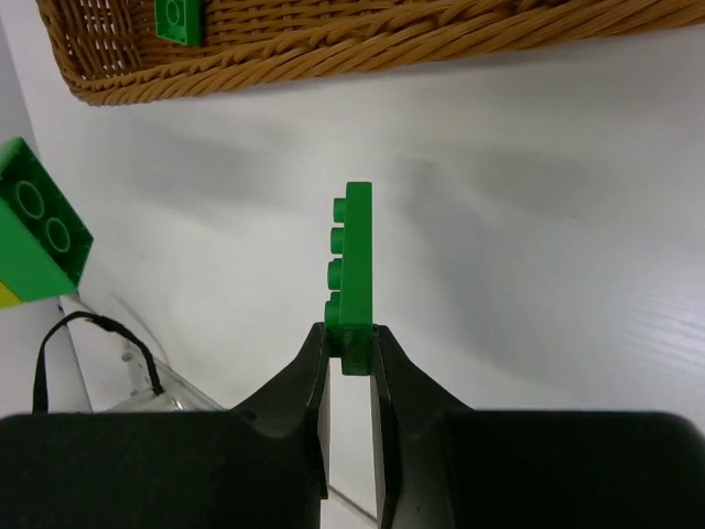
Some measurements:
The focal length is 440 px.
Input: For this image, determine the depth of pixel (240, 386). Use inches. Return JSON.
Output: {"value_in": 16}
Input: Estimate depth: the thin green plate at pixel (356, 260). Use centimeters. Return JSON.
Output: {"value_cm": 14}
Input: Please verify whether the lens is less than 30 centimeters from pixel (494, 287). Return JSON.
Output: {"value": true}
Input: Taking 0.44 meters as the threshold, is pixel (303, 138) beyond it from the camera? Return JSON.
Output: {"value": false}
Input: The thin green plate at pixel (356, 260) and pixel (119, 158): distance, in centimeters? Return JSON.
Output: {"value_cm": 37}
